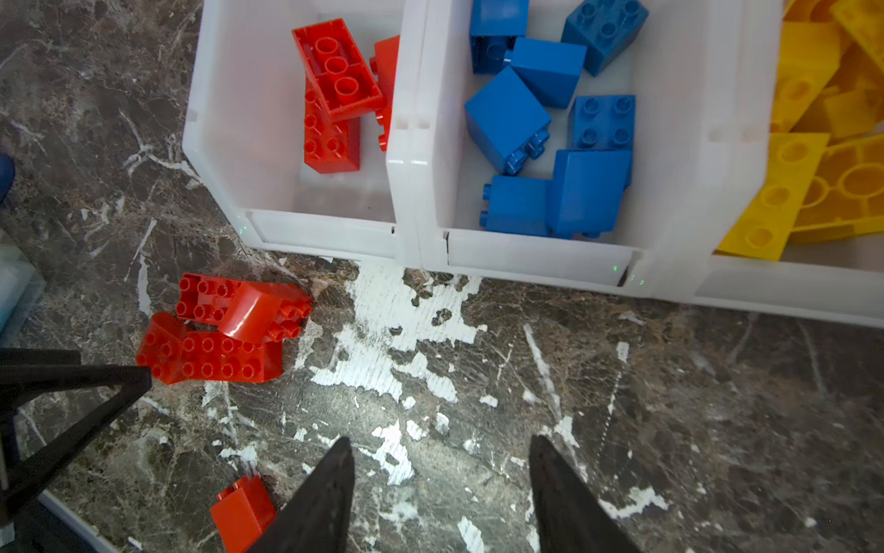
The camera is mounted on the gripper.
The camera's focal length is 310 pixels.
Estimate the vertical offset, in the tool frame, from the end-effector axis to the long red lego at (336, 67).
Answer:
109 mm up
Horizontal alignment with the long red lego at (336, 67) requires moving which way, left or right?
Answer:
left
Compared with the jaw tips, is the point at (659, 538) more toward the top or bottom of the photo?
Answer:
bottom
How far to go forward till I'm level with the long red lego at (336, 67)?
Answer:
about 151 mm
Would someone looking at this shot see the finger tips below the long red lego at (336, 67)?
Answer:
yes
